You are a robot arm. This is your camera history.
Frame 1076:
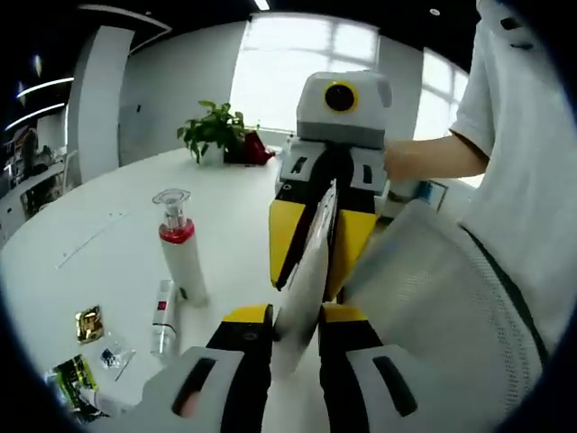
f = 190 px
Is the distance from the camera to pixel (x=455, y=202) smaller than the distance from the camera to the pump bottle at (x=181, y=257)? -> No
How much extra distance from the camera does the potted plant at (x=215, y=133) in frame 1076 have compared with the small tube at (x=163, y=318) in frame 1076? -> 63.2 cm
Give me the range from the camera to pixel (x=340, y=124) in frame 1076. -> 14.7 cm
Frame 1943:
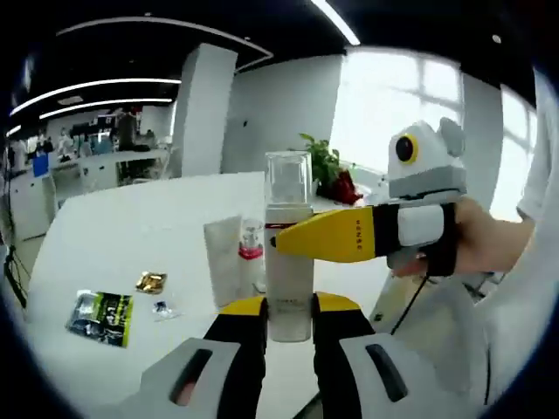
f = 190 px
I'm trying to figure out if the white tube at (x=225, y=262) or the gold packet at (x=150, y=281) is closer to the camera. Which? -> The white tube
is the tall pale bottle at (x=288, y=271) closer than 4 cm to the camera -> No
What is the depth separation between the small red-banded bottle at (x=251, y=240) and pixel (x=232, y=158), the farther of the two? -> 333.9 cm
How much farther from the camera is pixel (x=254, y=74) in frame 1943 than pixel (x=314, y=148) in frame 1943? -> 193.2 cm
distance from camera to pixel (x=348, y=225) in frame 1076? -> 10.9 cm
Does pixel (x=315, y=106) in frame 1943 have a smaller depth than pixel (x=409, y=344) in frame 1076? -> No
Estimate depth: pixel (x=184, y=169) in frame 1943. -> 257.3 cm
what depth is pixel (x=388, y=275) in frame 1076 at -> 23.5 cm
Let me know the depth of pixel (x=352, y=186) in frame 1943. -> 107.2 cm
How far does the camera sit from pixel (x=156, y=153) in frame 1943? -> 210.0 cm
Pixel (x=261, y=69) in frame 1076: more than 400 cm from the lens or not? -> No
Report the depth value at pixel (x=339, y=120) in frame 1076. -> 14.4 cm
